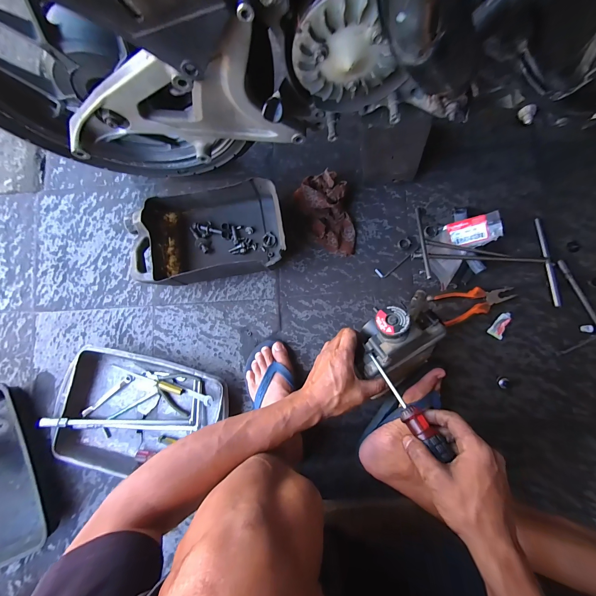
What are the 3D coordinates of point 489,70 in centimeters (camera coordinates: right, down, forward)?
(22.1, -26.2, 31.5)

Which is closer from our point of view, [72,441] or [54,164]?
[72,441]

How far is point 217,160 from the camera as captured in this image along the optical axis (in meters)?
0.579

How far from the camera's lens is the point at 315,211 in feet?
1.978

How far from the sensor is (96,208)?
659 millimetres

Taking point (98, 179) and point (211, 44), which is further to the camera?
point (98, 179)

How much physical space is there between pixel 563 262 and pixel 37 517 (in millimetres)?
1202

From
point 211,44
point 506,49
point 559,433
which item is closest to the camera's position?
point 211,44

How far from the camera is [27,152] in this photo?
69.7 centimetres

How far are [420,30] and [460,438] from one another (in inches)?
14.14

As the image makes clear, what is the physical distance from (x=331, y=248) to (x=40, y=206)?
0.716 meters

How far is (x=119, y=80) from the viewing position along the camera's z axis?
0.345m

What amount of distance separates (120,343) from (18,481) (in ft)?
1.261

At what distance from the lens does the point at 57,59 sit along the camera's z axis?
358 millimetres

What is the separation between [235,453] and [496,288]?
0.599m

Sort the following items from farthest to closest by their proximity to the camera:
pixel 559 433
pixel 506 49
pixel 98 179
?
1. pixel 98 179
2. pixel 559 433
3. pixel 506 49

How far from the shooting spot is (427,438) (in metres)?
0.332

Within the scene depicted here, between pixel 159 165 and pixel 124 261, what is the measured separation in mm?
235

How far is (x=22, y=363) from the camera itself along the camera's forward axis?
64.2cm

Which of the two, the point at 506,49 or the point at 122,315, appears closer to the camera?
the point at 506,49

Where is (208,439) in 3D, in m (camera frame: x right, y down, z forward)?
(-0.108, 0.173, 0.333)

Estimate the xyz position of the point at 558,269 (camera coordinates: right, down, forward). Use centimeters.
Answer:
(54.2, -5.9, 56.8)

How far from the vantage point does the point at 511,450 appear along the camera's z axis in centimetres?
55.3
